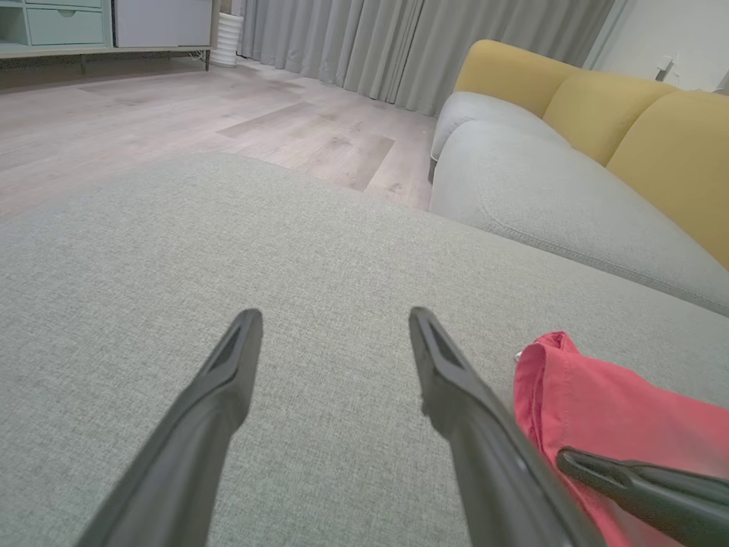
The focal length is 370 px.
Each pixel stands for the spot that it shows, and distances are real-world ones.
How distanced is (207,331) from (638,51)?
3019mm

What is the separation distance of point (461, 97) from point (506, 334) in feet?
7.549

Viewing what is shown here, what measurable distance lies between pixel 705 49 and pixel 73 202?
2.414 metres

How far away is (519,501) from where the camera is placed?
57mm

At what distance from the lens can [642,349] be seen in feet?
1.056

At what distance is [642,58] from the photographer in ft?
7.287

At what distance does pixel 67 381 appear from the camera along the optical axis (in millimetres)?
175

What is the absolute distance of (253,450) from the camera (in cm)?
17.4

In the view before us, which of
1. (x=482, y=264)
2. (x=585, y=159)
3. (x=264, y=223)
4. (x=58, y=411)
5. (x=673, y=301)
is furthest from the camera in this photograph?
(x=585, y=159)

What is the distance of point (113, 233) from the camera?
0.906 ft

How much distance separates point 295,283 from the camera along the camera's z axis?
0.902 feet

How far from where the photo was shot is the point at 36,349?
0.602 feet

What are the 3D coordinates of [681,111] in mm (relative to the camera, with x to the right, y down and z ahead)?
(994, -509, 1217)

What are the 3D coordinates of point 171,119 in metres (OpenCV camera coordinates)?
(-0.867, -0.694, 1.609)

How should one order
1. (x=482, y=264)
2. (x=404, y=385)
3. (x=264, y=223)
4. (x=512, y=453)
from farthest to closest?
1. (x=482, y=264)
2. (x=264, y=223)
3. (x=404, y=385)
4. (x=512, y=453)

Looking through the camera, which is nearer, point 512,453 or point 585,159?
point 512,453

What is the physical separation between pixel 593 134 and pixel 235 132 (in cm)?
160.4

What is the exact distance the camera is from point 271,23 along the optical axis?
3428 mm

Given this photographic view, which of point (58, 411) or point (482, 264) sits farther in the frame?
point (482, 264)

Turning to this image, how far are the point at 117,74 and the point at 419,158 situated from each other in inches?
70.93

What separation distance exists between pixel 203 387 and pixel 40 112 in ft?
6.048

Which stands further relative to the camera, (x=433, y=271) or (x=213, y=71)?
(x=213, y=71)

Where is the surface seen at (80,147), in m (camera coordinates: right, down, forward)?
(-0.964, -0.434, 1.178)
